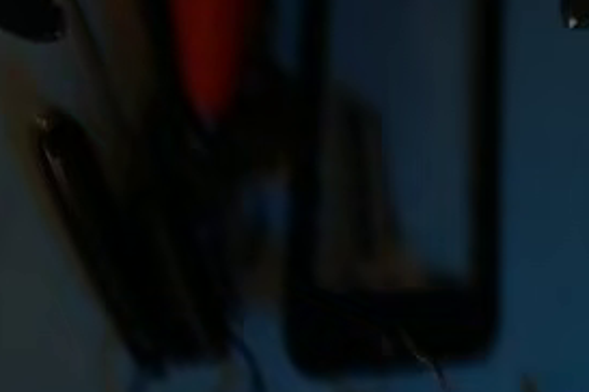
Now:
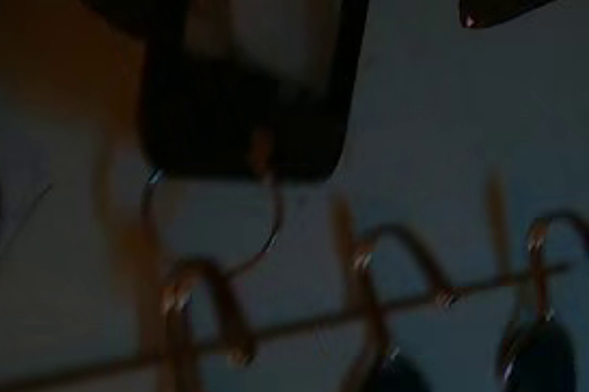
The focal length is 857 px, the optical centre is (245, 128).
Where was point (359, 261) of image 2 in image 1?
out of view
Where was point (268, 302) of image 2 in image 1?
out of view
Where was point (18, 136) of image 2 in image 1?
[281, 344]
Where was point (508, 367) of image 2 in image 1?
out of view
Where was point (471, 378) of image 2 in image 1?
out of view
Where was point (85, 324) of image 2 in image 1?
out of view
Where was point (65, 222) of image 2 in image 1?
out of view
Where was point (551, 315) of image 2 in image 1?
out of view
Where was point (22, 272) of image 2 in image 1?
out of view
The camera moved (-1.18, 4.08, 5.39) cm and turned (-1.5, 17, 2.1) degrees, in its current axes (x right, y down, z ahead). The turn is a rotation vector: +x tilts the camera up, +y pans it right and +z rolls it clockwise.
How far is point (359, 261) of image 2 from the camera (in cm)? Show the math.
In image 1: out of view, so can't triangulate
Depth by eye ≈ 15.9 cm
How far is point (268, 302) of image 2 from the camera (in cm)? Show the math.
In image 1: out of view, so can't triangulate
Depth by eye ≈ 14.6 cm
